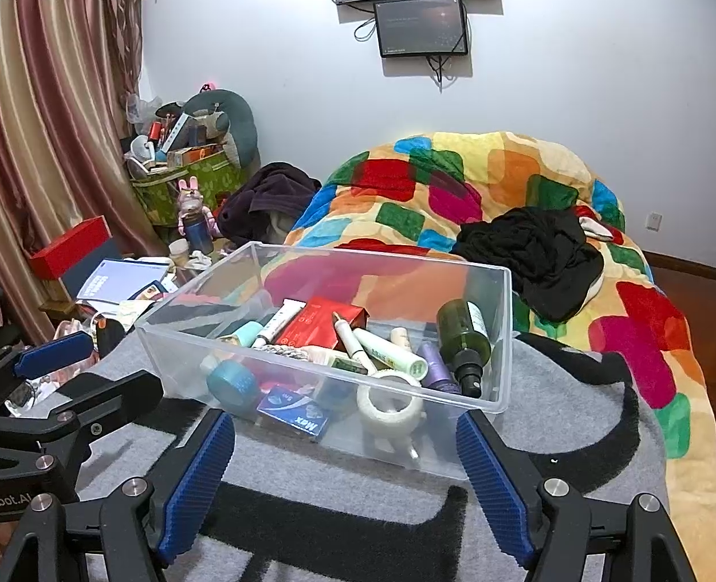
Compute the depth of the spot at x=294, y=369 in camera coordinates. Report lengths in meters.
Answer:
0.183 meters
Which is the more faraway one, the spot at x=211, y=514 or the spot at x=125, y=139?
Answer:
the spot at x=125, y=139
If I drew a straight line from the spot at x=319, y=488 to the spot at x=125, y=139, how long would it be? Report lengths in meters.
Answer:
2.232 meters
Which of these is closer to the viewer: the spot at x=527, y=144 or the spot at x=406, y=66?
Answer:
the spot at x=527, y=144
